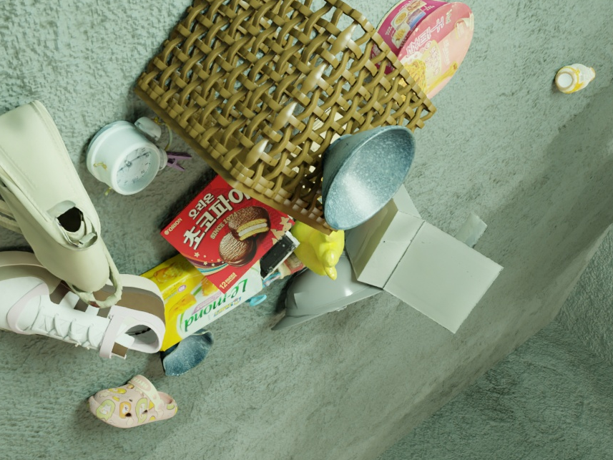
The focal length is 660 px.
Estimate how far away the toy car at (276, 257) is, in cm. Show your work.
Endpoints: (296, 238), (260, 274)
Physical size ≈ 9.1 cm
Apparent size = sqrt((296 - 260)^2 + (274 - 238)^2) = 51 px
Distance = focal length * physical size / apparent size = 660 * 9.1 / 51 = 117.8 cm
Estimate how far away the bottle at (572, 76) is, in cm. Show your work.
Endpoints: (554, 84), (594, 69)
Physical size ≈ 9.9 cm
Apparent size = sqrt((594 - 554)^2 + (84 - 69)^2) = 43 px
Distance = focal length * physical size / apparent size = 660 * 9.9 / 43 = 152.0 cm
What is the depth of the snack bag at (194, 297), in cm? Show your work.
Endpoints: (161, 349), (258, 264)
Physical size ≈ 21.5 cm
Apparent size = sqrt((258 - 161)^2 + (349 - 264)^2) = 129 px
Distance = focal length * physical size / apparent size = 660 * 21.5 / 129 = 110.0 cm
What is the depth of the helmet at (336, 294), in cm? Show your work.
Endpoints: (273, 329), (380, 288)
Physical size ≈ 23.3 cm
Apparent size = sqrt((380 - 273)^2 + (329 - 288)^2) = 115 px
Distance = focal length * physical size / apparent size = 660 * 23.3 / 115 = 133.7 cm
